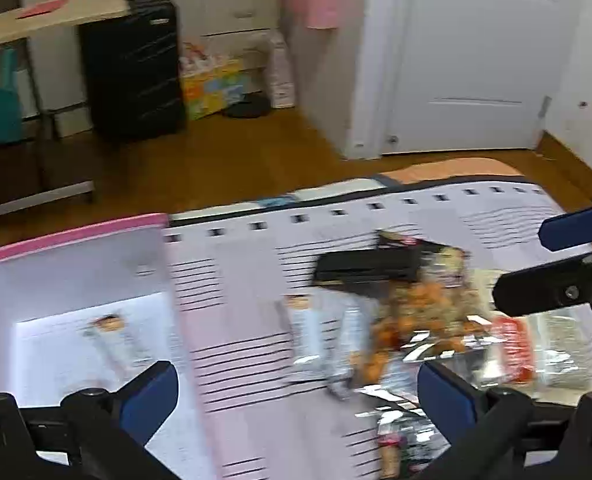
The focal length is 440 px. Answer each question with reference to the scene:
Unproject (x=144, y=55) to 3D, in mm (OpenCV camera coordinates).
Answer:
(-513, -638, 1337)

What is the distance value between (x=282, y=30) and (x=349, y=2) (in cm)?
53.5

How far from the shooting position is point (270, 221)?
569 mm

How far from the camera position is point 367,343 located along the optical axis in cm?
40.0

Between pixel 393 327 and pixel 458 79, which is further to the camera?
pixel 458 79

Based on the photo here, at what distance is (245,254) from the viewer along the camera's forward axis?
0.520 metres

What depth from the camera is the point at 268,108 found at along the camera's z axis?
5.806 ft

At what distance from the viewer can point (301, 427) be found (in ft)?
1.173

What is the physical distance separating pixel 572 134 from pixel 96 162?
1914 millimetres

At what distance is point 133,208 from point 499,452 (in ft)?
4.268

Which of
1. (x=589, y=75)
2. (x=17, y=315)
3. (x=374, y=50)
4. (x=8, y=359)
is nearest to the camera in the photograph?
(x=8, y=359)

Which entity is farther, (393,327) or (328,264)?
(328,264)

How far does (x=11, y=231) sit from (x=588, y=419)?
1.395 m

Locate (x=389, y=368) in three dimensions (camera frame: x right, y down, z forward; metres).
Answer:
(0.083, 0.113, 0.369)

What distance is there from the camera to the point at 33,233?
1.124 m

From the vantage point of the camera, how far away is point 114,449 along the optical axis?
0.071 meters

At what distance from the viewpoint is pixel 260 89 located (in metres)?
1.847

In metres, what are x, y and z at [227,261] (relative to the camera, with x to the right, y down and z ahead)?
(-0.080, 0.025, 0.509)

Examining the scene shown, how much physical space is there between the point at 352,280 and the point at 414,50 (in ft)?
3.676

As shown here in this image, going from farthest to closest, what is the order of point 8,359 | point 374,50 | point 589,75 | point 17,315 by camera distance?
point 589,75 → point 374,50 → point 17,315 → point 8,359

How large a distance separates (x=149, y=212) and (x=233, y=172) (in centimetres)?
32.4

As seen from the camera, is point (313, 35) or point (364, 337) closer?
point (364, 337)

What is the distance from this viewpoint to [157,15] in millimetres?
1263
